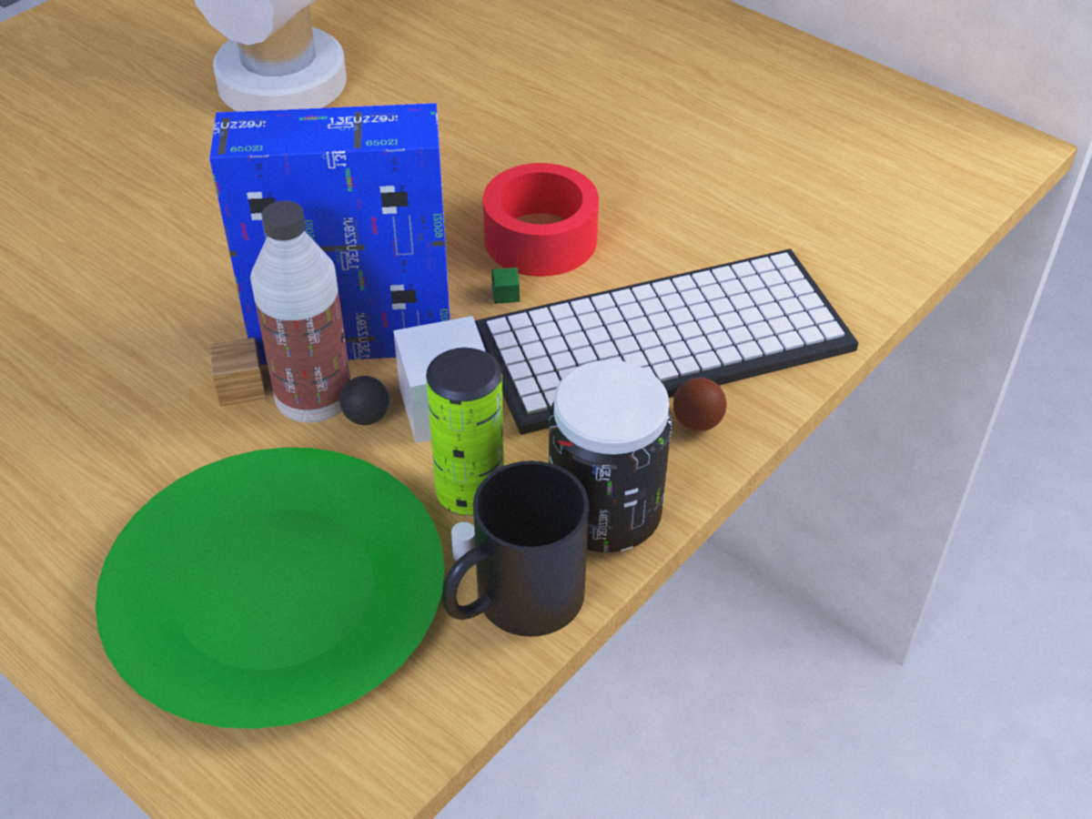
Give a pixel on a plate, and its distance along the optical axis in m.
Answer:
(269, 588), 0.978 m

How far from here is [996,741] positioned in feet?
6.419

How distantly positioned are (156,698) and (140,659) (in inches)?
1.44

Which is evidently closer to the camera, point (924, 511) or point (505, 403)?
point (505, 403)

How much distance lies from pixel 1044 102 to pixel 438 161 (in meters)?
0.689

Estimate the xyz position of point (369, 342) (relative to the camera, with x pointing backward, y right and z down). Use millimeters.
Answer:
(-1131, -147, -56)

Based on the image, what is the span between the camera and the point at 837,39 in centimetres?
148.0

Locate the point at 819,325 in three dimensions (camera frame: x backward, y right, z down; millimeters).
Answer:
(-1153, 233, -72)

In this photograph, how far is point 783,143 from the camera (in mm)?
1360

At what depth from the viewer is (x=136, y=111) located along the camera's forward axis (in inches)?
54.78

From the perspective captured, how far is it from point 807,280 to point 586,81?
382mm

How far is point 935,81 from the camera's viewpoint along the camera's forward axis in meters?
1.427

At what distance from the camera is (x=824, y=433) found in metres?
1.861

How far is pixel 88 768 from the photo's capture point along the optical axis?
1.919 meters

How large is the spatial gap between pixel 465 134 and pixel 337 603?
0.580 meters

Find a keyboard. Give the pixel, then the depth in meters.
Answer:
[669,331], 1.146 meters

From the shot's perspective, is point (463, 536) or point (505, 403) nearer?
point (463, 536)

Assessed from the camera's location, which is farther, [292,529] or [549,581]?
[292,529]

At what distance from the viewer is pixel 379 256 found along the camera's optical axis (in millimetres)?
1064
